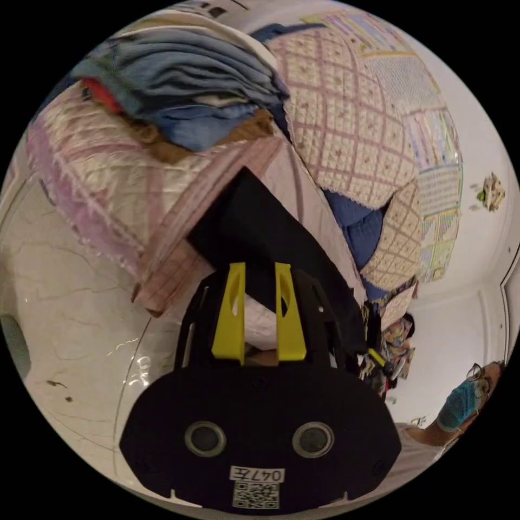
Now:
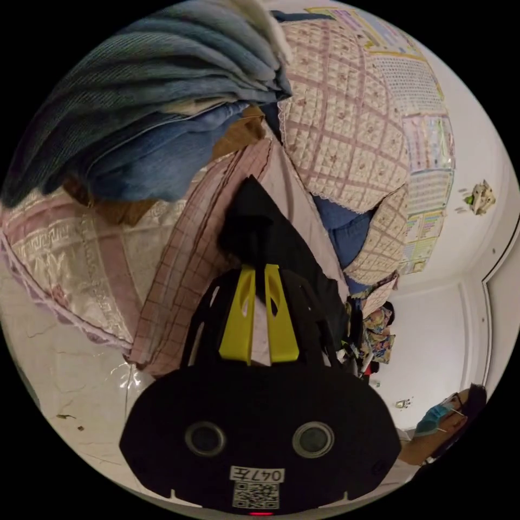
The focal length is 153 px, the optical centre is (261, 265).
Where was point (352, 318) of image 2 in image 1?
[370, 322]
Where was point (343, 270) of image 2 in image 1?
[359, 271]
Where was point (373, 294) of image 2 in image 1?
[392, 302]
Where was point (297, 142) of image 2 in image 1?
[304, 140]
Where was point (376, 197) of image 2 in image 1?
[386, 192]
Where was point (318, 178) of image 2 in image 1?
[326, 172]
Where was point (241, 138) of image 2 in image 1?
[253, 132]
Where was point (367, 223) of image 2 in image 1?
[380, 220]
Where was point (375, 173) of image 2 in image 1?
[380, 166]
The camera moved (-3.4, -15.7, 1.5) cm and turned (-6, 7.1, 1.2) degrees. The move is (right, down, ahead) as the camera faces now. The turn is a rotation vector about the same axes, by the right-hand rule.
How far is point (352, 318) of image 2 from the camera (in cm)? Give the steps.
Same point in image 1: (370, 322)
Lens distortion: too large to triangulate
Estimated depth ≈ 152.6 cm
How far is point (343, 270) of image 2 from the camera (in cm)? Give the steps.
Same point in image 1: (359, 271)
Lens distortion: too large to triangulate
Estimated depth ≈ 154.0 cm
